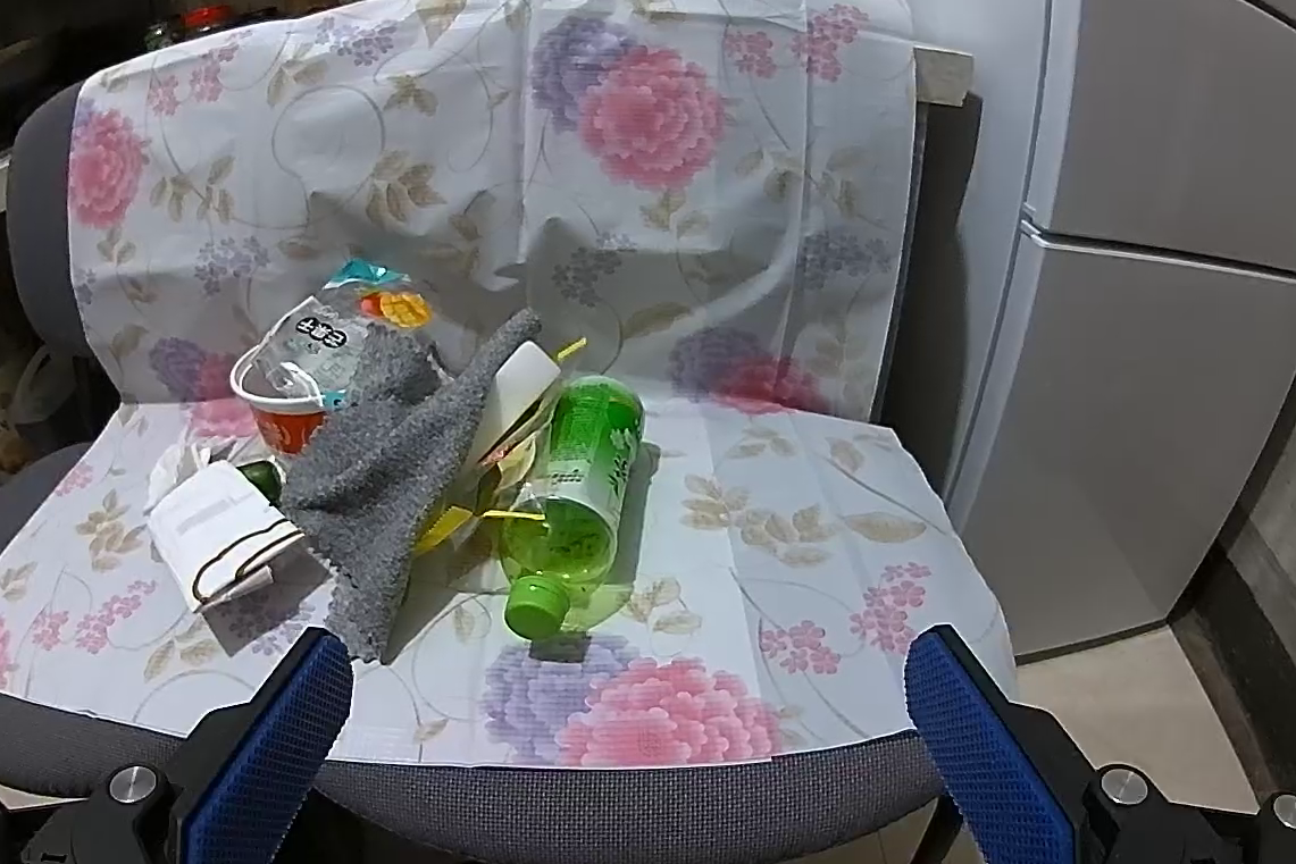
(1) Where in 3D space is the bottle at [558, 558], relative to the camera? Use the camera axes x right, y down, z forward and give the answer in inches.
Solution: -1.5, 2.6, 15.4
